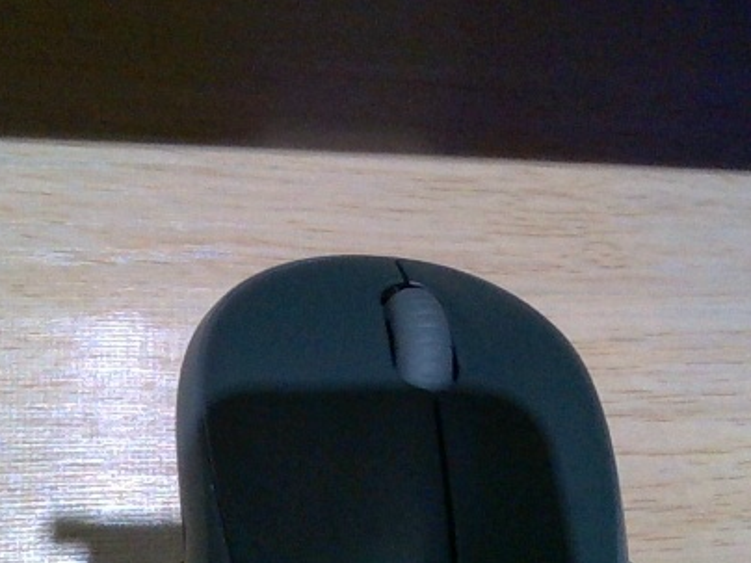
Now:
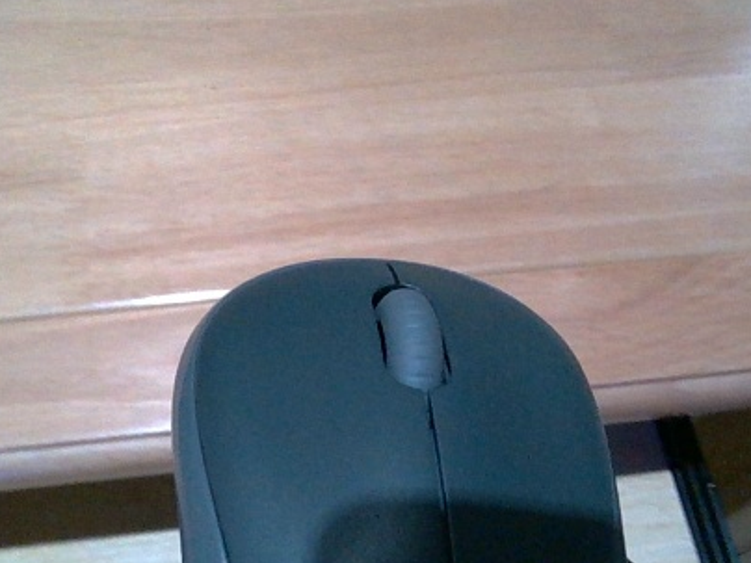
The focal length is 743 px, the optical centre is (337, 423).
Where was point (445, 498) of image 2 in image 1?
moved
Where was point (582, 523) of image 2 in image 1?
on the gripper
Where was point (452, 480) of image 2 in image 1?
moved
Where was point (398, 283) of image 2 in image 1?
on the gripper
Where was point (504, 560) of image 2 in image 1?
on the gripper
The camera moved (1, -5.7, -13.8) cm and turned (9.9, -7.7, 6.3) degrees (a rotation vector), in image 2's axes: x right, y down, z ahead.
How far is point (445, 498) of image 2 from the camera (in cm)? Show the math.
Match in image 1: it moved, so can't triangulate
Depth: about 8.2 cm
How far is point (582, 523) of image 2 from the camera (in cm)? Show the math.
Match in image 1: it moves with the camera, so can't triangulate
Depth: about 8.7 cm
